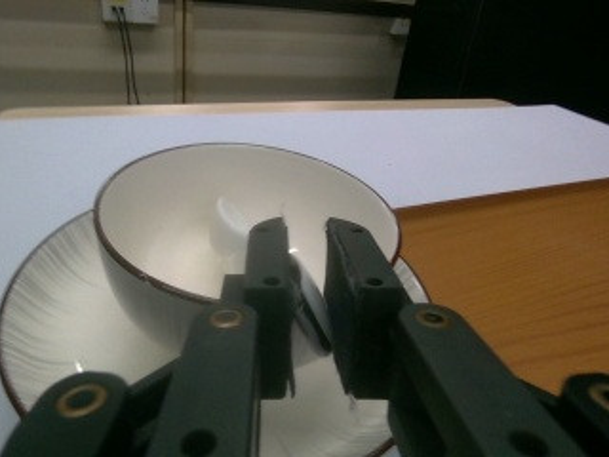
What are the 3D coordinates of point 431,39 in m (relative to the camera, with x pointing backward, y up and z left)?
(-1.363, 0.609, -0.403)

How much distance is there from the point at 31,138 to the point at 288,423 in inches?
12.82

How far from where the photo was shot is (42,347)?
0.495ft

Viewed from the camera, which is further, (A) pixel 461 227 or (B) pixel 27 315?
(A) pixel 461 227

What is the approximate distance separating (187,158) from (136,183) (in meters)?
0.03

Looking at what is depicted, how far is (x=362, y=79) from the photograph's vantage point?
174.2cm

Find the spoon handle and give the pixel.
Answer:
[305,307]

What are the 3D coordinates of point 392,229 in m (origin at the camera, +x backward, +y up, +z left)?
(-0.166, 0.000, -0.034)

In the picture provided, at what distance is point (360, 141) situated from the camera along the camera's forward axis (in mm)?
436

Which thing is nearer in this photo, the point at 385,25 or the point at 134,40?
the point at 134,40

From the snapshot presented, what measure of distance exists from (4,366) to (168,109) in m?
0.42

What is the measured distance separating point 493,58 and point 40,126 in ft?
4.64

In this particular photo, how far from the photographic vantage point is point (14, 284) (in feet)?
0.51

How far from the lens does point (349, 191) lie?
19.7cm

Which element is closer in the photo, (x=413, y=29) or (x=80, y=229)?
(x=80, y=229)

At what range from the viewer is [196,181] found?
7.79 inches

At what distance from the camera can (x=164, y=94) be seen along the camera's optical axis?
138.0 cm

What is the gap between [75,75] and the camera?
121.8 centimetres

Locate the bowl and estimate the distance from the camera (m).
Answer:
(177, 202), 0.193 m
